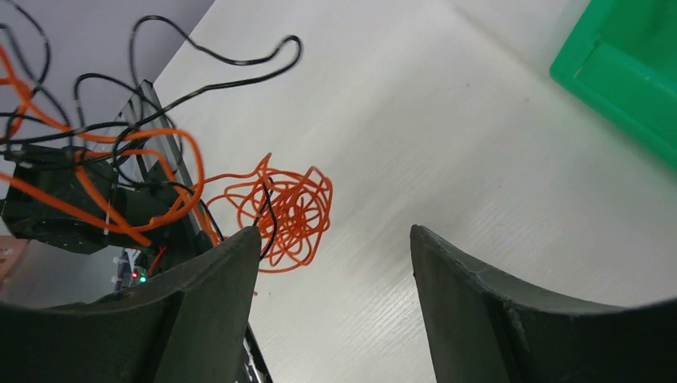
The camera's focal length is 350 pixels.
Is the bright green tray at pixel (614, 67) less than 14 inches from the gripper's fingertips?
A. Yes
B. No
A
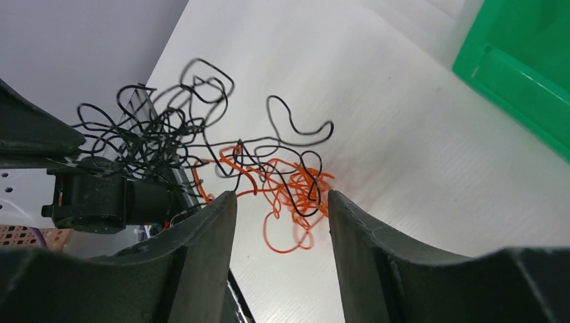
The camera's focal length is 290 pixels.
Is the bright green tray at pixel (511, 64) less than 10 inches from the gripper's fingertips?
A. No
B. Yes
B
